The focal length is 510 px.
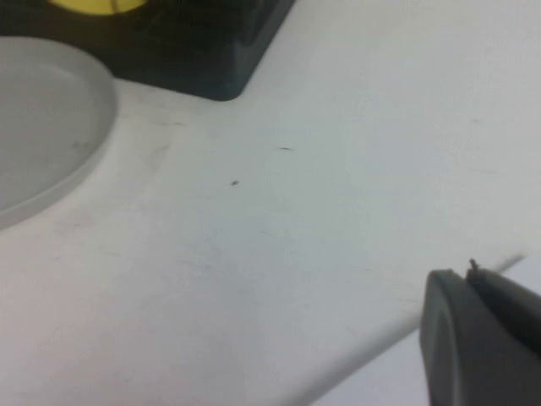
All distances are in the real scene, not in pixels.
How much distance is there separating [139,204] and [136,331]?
0.274 feet

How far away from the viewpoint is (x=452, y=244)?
0.932 ft

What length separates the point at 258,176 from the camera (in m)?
0.315

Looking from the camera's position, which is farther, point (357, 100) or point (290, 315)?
point (357, 100)

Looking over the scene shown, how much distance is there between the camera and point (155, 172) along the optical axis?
1.030 feet

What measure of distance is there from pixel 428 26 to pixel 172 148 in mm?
266

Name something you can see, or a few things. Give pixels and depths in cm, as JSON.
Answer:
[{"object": "plate", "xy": [42, 118], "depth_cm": 34.2}]

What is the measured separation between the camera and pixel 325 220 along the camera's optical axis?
29.2cm

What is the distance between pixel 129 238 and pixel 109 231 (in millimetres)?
13

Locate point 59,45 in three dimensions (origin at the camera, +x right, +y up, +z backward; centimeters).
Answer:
(-14.3, 11.9, -36.1)

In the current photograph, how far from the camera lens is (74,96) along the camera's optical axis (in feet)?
1.176

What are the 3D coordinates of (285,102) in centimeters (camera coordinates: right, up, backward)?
(1.6, 8.0, -36.7)

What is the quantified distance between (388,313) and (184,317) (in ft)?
0.326

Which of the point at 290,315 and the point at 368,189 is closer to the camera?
the point at 290,315

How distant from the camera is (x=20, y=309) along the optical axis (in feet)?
0.806

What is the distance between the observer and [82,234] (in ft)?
0.916

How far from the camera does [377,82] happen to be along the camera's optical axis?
38.9cm

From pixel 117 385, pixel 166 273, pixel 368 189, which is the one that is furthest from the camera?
pixel 368 189
